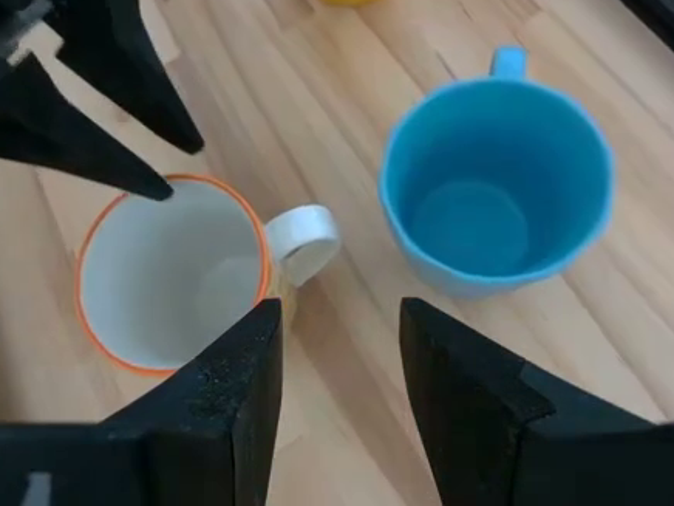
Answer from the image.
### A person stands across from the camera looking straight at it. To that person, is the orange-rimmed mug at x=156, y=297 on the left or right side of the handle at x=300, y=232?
Right

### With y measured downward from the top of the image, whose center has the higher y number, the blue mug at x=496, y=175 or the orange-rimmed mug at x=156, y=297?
The orange-rimmed mug

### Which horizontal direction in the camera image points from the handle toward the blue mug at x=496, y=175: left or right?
Right

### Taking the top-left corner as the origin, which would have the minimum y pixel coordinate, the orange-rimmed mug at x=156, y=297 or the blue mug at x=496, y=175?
The blue mug

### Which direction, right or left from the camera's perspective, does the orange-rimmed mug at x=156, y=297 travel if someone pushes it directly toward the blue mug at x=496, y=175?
Right

